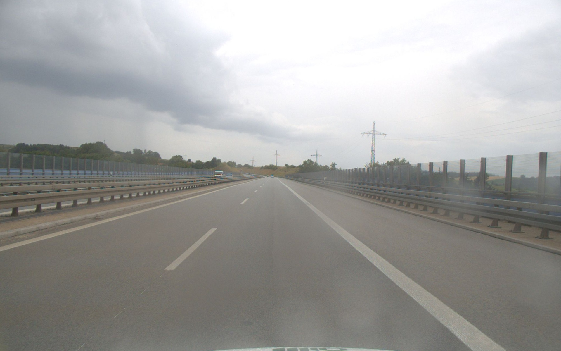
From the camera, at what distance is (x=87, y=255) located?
28.1ft

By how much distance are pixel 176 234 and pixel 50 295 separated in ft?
20.2

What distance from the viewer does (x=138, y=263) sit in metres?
7.92

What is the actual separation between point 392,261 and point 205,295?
3987mm

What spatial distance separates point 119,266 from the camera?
25.2 ft

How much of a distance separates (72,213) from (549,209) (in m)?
13.8

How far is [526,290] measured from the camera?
20.9 feet

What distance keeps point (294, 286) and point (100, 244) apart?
541cm

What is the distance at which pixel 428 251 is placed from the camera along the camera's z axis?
9.76m

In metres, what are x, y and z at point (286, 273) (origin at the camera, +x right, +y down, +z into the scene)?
(0.02, 1.48, 7.26)

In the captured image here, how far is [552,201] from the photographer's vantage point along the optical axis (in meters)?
11.7

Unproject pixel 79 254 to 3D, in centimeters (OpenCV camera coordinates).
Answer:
(-378, 143, 869)

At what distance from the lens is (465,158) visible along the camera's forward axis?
65.5ft

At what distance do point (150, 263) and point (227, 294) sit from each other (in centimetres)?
257

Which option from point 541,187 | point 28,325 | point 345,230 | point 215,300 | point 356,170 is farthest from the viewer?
point 356,170

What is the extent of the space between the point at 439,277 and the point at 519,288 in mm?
1104

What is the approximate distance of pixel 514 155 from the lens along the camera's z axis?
16.0 meters

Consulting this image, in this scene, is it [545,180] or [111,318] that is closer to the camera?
[111,318]

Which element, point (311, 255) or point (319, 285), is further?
point (311, 255)

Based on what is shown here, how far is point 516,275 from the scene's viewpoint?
7324 millimetres

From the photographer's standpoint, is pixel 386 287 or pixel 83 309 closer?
pixel 83 309

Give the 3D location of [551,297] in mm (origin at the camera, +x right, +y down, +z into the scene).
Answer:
(3379, 1511, 5984)

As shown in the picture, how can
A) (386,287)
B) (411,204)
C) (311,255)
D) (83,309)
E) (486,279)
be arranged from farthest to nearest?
1. (411,204)
2. (311,255)
3. (486,279)
4. (386,287)
5. (83,309)
